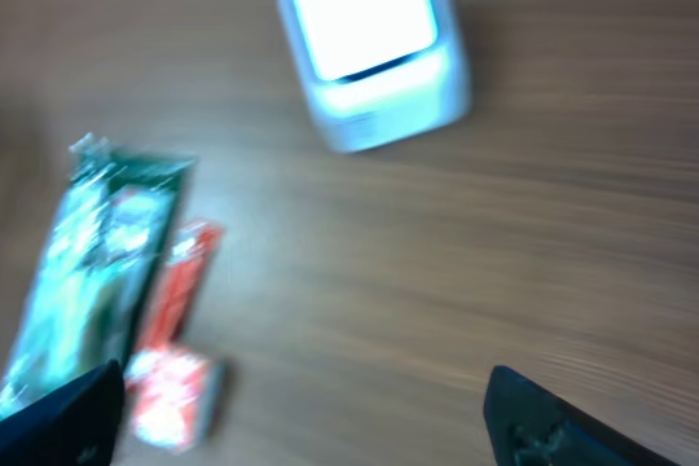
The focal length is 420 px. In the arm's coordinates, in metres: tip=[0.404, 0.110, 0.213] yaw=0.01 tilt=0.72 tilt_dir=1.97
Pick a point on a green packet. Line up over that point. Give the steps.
Green packet: pixel (119, 202)
Where the gripper would land: (401, 347)
Gap right in the picture ≈ -0.264 m
Gap up in the picture ≈ 0.131 m
Picture right, in the arm's axes = (cos(yaw), sin(yaw)) = (cos(0.01), sin(0.01)) = (1.000, 0.010)
Picture up, in the arm's axes = (-sin(yaw), cos(yaw)) = (-0.010, 1.000)
Move = gap right · picture right + gap up · picture up = -0.264 · (1.000, 0.010) + 0.131 · (-0.010, 1.000) = (-0.265, 0.128) m
Goal = tip + move = (0.404, 0.110) + (-0.265, 0.128) = (0.139, 0.238) m
Distance to move = √((-0.265)² + 0.128²) = 0.294 m
Lined up before moving (within 0.02 m)? 0.294 ≥ 0.02, so no
